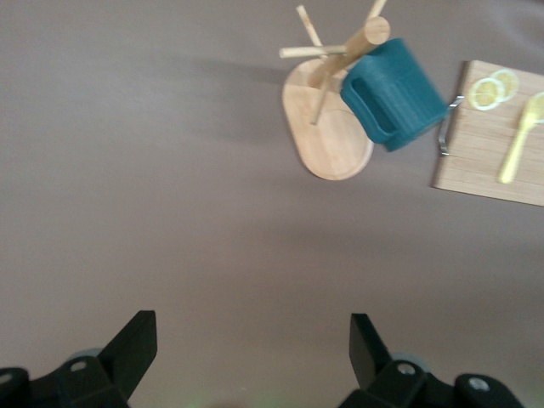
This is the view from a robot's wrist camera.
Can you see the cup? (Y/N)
Y
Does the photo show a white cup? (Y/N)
N
